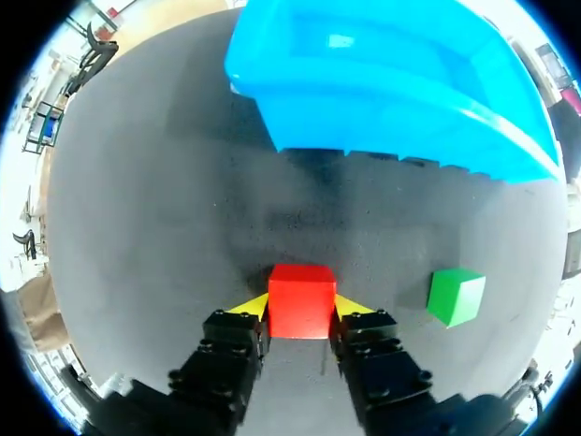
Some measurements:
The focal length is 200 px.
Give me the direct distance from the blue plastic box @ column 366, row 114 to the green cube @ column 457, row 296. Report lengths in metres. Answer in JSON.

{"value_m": 0.105}

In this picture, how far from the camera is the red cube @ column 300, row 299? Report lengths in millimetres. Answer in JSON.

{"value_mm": 81}

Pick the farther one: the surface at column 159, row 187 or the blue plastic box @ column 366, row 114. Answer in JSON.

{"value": "surface at column 159, row 187"}

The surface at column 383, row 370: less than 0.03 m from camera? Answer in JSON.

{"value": false}

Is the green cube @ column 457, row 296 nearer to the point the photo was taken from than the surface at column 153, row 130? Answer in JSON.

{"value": true}

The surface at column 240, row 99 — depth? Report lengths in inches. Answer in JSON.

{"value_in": 4.2}

